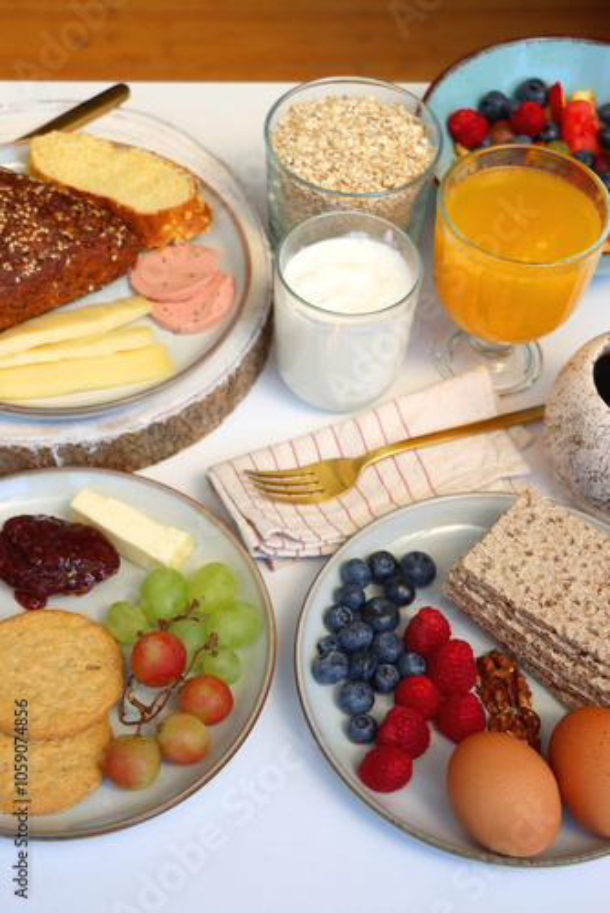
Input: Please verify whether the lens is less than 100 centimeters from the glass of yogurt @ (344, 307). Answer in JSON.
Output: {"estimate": true}
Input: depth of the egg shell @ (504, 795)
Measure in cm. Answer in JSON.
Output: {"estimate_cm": 69.3}
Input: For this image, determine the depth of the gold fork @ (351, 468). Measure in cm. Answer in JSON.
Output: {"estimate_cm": 84.4}
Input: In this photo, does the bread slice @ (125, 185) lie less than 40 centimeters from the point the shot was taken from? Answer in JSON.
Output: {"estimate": false}
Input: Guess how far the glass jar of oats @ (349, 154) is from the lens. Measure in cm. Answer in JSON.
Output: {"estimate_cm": 89.1}
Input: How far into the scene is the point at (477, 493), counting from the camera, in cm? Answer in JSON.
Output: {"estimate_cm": 82.1}
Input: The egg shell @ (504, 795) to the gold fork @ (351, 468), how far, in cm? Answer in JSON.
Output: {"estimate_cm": 21.9}
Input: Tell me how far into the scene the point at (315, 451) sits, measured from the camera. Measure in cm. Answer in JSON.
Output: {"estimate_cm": 85.2}
